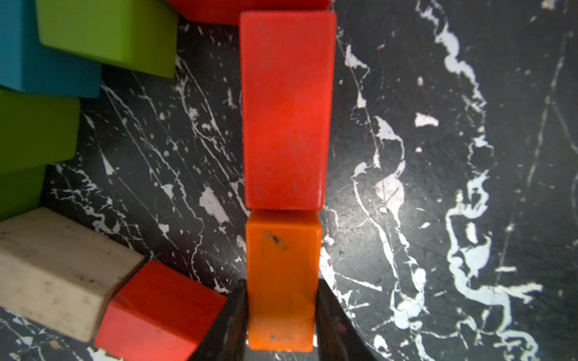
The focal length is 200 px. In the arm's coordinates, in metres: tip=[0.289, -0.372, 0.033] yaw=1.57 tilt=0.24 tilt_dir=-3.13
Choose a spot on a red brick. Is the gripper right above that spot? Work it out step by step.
Red brick: at (286, 109)
Going straight down, the gripper lands at: (283, 291)
Gap right in the image ≈ 0.001 m
Gap up in the image ≈ 0.076 m
Image right, in the arm's axes = (cos(yaw), sin(yaw)) = (cos(1.57), sin(1.57)) = (0.001, 1.000)
Image up, in the arm's axes = (-sin(yaw), cos(yaw)) = (-1.000, 0.001)
Move = gap right × image right + gap up × image up = 0.001 × (0.001, 1.000) + 0.076 × (-1.000, 0.001) = (-0.076, 0.001) m
Target = tip + move = (0.289, -0.372) + (-0.076, 0.001) = (0.213, -0.371) m
Distance to move = √((-0.076)² + 0.001²) = 0.076 m
Lined up (within 0.02 m)? 0.076 ≥ 0.02, so no
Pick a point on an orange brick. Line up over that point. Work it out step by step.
Orange brick: at (283, 265)
Going straight down, the gripper lands at: (283, 291)
Gap right in the image ≈ 0.000 m
Gap up in the image ≈ 0.021 m
Image right, in the arm's axes = (cos(yaw), sin(yaw)) = (cos(1.57), sin(1.57)) = (0.001, 1.000)
Image up, in the arm's axes = (-sin(yaw), cos(yaw)) = (-1.000, 0.001)
Move = gap right × image right + gap up × image up = 0.000 × (0.001, 1.000) + 0.021 × (-1.000, 0.001) = (-0.021, 0.000) m
Target = tip + move = (0.289, -0.372) + (-0.021, 0.000) = (0.268, -0.372) m
Distance to move = √((-0.021)² + 0.000²) = 0.021 m
Lined up before the move (within 0.02 m)? 0.021 ≥ 0.02, so no
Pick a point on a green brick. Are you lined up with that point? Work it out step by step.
Green brick: at (106, 33)
Going straight down, the gripper lands at: (283, 291)
Gap right in the image ≈ -0.053 m
Gap up in the image ≈ 0.097 m
Image right, in the arm's axes = (cos(yaw), sin(yaw)) = (cos(1.57), sin(1.57)) = (0.001, 1.000)
Image up, in the arm's axes = (-sin(yaw), cos(yaw)) = (-1.000, 0.001)
Move = gap right × image right + gap up × image up = -0.053 × (0.001, 1.000) + 0.097 × (-1.000, 0.001) = (-0.097, -0.053) m
Target = tip + move = (0.289, -0.372) + (-0.097, -0.053) = (0.192, -0.425) m
Distance to move = √((-0.097)² + (-0.053)²) = 0.111 m
Lined up (within 0.02 m)? 0.111 ≥ 0.02, so no
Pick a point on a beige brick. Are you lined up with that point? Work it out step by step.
Beige brick: at (56, 268)
Going straight down, the gripper lands at: (283, 291)
Gap right in the image ≈ -0.102 m
Gap up in the image ≈ 0.013 m
Image right, in the arm's axes = (cos(yaw), sin(yaw)) = (cos(1.57), sin(1.57)) = (0.001, 1.000)
Image up, in the arm's axes = (-sin(yaw), cos(yaw)) = (-1.000, 0.001)
Move = gap right × image right + gap up × image up = -0.102 × (0.001, 1.000) + 0.013 × (-1.000, 0.001) = (-0.013, -0.102) m
Target = tip + move = (0.289, -0.372) + (-0.013, -0.102) = (0.276, -0.474) m
Distance to move = √((-0.013)² + (-0.102)²) = 0.103 m
Lined up (within 0.02 m)? 0.103 ≥ 0.02, so no
